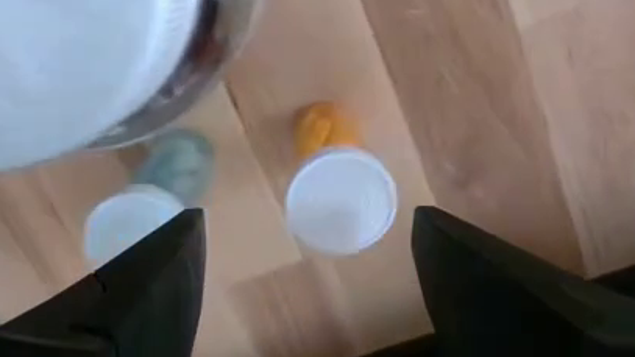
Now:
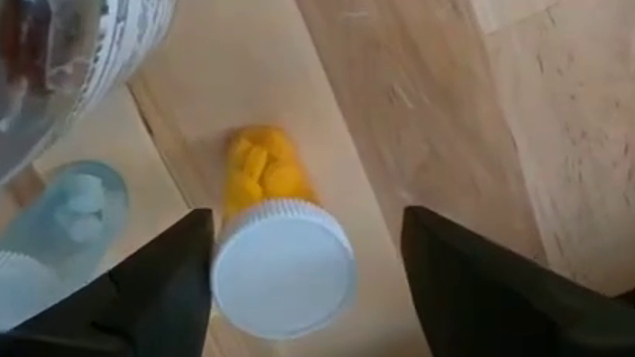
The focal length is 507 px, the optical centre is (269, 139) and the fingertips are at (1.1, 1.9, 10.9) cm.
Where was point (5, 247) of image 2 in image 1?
[144, 182]
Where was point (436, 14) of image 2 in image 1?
[479, 12]
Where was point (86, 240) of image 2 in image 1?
[188, 191]
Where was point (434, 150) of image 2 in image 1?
[475, 128]
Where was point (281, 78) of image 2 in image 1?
[345, 64]
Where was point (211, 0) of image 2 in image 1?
[291, 0]
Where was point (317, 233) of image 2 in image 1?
[368, 170]
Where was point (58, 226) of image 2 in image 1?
[163, 182]
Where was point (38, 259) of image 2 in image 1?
[169, 193]
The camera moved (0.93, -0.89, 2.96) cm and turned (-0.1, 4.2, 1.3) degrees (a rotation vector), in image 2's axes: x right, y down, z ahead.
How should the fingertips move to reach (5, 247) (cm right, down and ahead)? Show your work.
Match in image 1: (144, 182)
Lens distortion: small
With the camera's turn undone = (144, 182) rotated by (0.1, -4.2, -1.3) degrees = (105, 185)
Parallax in x = 105 - 5 = 100 px
Pixels from centre = 105 - 269 = -164 px
Depth = (focal length * move right - pixels from centre * move ahead) / parallax = (507 * 0.93 - (-164) * 2.96) / 100 = (471.51 - (-485.44)) / 100 = 956.95 / 100 = 9.6 cm
Right of the camera = (x - centre x) * depth / focal length = (5 - 269) * 9.6 / 507 = -5.0 cm
Down from the camera = (y - centre y) * depth / focal length = (247 - 139) * 9.6 / 507 = 2.0 cm
From the fingertips = (right, down, depth) - fingertips = (-5.0, 2.0, 9.6) - (1.1, 1.9, 10.9) = (-6.1, 0.1, -1.3) cm
Between the fingers? no
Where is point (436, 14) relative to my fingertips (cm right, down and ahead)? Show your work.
Match in image 1: (479, 12)
Lens distortion: small
With the camera's turn undone = (479, 12) rotated by (0.1, -4.2, -1.3) degrees = (434, 10)
Parallax in y = 10 - 14 = -4 px, too small to triangulate
Depth by eye ~ 13.5 cm
Right of the camera = (x - centre x) * depth / focal length = (436 - 269) * 13.5 / 507 = 4.4 cm
Down from the camera = (y - centre y) * depth / focal length = (14 - 139) * 13.5 / 507 = -3.3 cm
From the fingertips = (right, down, depth) - fingertips = (4.4, -3.3, 13.5) - (1.1, 1.9, 10.9) = (3.3, -5.2, 2.6) cm
Between the fingers? no
